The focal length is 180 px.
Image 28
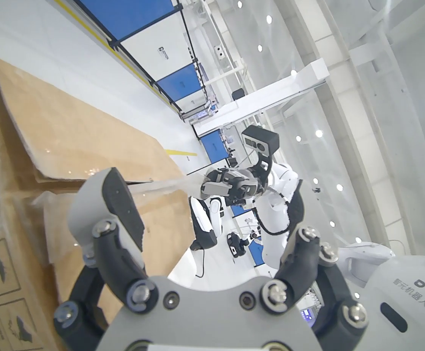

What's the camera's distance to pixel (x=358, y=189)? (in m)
5.01
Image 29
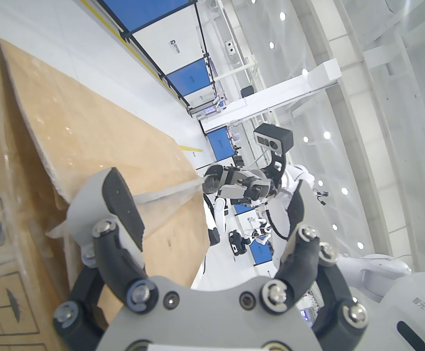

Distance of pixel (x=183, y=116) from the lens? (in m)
4.22
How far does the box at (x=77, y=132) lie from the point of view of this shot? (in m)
0.12
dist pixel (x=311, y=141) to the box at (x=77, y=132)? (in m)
7.01
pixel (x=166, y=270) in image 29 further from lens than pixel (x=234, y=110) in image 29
No
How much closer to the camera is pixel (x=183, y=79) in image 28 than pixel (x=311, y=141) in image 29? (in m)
2.46
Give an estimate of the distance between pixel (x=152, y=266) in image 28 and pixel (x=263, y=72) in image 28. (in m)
6.76
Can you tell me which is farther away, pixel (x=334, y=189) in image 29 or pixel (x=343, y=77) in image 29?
pixel (x=334, y=189) in image 29
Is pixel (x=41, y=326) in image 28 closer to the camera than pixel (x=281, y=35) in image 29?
Yes
